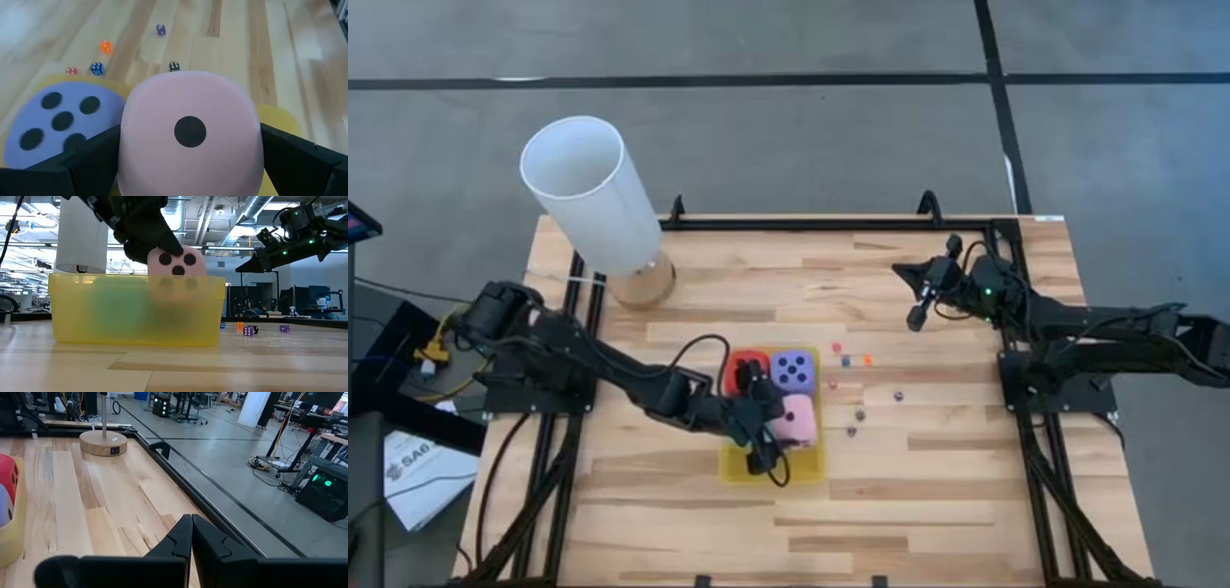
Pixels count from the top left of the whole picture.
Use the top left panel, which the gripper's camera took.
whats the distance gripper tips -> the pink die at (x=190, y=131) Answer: around 1.9 cm
